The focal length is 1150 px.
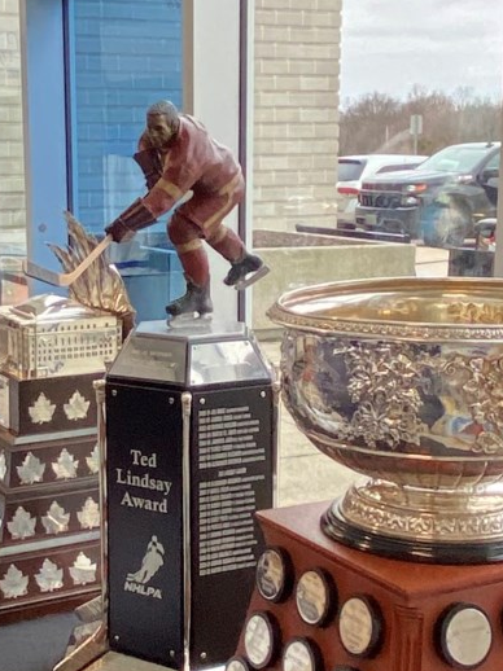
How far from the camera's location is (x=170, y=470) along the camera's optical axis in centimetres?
112

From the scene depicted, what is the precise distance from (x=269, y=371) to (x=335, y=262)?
1.36 m

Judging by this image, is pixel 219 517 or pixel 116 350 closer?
pixel 219 517

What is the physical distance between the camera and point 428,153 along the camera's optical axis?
2.11 m

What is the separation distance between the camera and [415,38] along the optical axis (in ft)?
7.06

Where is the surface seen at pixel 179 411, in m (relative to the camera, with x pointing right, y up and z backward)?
(-0.07, -0.07, -1.11)

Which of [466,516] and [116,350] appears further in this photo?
[116,350]

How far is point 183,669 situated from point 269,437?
250 millimetres

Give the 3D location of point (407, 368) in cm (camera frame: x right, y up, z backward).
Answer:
(11, -2, -79)

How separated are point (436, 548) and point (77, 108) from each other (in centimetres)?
329

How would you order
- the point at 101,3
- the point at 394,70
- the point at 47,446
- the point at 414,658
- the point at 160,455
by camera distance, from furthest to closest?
the point at 101,3
the point at 394,70
the point at 47,446
the point at 160,455
the point at 414,658

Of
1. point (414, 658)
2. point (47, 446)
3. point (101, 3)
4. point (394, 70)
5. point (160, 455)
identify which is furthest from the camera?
point (101, 3)

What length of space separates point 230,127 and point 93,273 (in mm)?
1371

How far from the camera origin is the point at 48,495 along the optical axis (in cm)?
151

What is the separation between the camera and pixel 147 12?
131 inches

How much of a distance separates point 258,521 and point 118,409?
0.94ft

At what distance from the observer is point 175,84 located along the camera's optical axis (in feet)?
10.6

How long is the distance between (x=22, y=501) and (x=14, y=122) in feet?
10.6

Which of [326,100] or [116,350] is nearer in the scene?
[116,350]

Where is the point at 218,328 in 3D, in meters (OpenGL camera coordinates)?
(-0.03, 0.01, -1.19)

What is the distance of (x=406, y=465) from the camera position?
81 cm

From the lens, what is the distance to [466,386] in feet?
2.56

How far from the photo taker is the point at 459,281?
40.7 inches
